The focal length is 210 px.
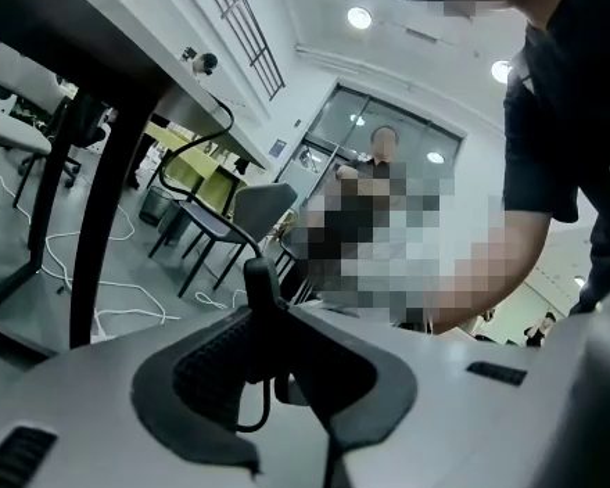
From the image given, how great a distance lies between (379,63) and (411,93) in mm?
1088

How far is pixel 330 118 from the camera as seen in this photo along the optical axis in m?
4.76

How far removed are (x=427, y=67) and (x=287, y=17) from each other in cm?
346.3

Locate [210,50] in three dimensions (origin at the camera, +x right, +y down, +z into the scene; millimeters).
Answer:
(-1436, -3107, 2273)

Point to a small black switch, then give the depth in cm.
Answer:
(262, 291), 11.1 cm

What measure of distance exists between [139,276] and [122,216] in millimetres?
676

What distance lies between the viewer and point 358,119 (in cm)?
468.7

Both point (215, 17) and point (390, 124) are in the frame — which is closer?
point (215, 17)

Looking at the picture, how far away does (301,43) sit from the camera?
4.08 meters

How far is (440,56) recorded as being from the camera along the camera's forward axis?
3.05m

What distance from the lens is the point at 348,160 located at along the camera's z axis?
4686 millimetres

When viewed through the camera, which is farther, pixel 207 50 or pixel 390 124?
pixel 390 124

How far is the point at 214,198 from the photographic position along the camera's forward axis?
6.038ft

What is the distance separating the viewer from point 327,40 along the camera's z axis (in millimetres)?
3918

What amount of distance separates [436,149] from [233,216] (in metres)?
5.43

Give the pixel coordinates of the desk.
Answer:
[60,10]

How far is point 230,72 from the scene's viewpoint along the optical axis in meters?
2.92

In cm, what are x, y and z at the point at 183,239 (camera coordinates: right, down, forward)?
(-103.7, -1.5, 162.5)

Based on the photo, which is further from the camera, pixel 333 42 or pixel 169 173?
pixel 333 42
